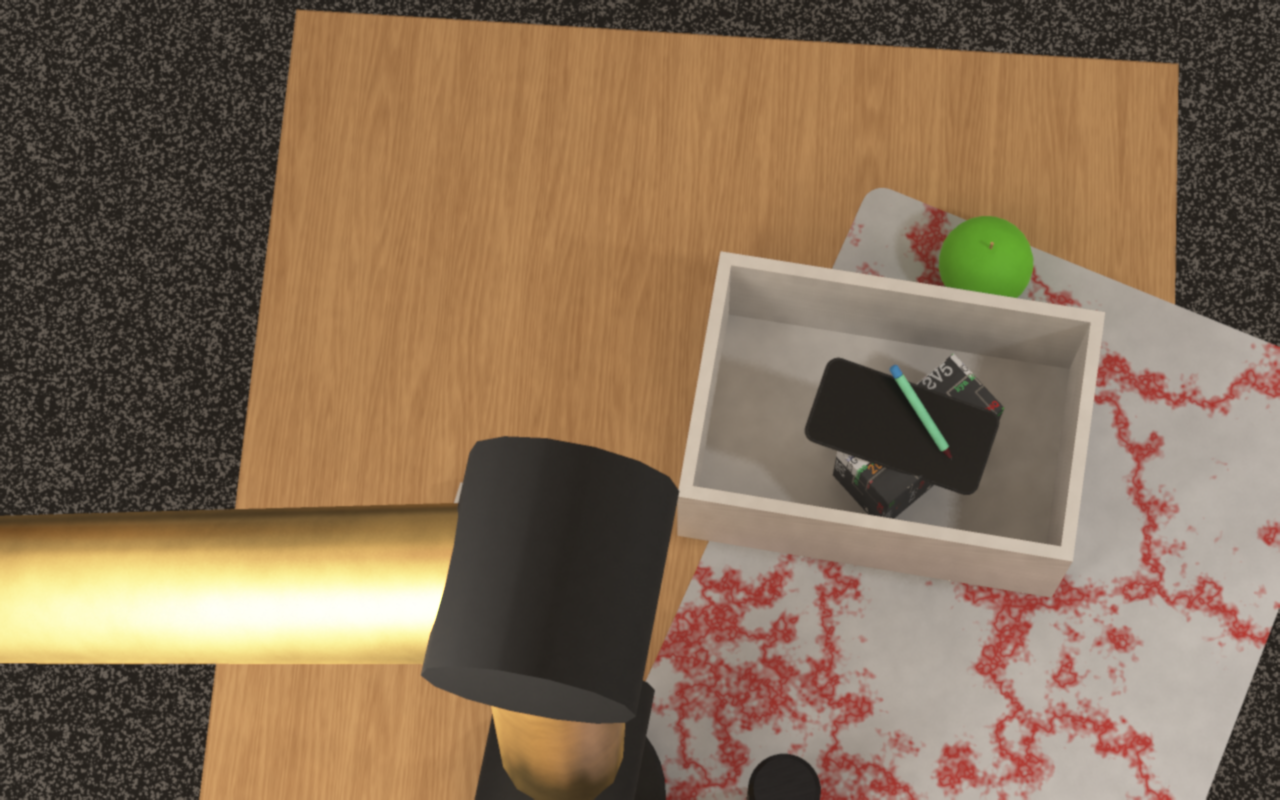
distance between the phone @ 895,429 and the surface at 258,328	0.53 metres.
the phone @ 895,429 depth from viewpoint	2.06 metres.
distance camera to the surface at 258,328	2.19 metres.
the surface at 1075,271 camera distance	2.19 metres.
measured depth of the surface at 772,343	2.17 metres.
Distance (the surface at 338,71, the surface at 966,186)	0.54 metres.
